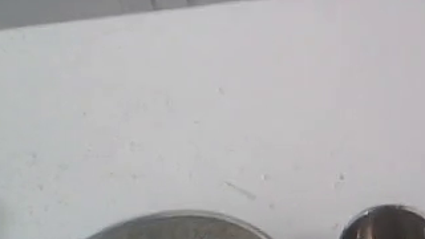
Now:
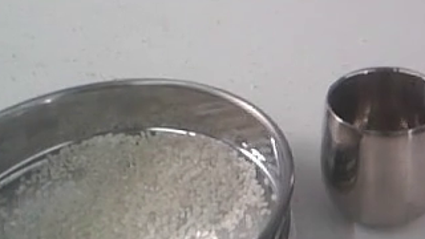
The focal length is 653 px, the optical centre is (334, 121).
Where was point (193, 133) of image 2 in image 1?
out of view
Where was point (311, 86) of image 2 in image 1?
[316, 173]
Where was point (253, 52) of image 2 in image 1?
[257, 133]
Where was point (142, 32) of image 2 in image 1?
[149, 115]
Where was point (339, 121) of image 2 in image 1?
out of view
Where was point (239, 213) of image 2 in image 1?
out of view
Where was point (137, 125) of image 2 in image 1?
out of view
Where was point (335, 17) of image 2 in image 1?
[330, 78]
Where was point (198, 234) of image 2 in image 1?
out of view
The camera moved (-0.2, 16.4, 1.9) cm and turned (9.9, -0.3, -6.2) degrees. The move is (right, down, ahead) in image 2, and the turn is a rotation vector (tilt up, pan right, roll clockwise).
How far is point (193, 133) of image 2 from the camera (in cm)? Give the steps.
Match in image 1: out of view, so can't triangulate
Depth ≈ 45.5 cm
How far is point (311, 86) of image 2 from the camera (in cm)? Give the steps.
Match in image 1: (316, 173)
Lens distortion: small
Corrected for the turn = (316, 173) rotated by (-9.9, 0.3, 6.2) degrees = (307, 287)
Parallax in y = 287 - 86 = 201 px
Pixels from centre = 287 - 121 = 166 px
Depth = (focal length * move down - pixels from centre * move ahead) / parallax = (653 * 16.4 - 166 * 1.9) / 201 = (10709.2 - 315.4) / 201 = 10393.8 / 201 = 51.7 cm
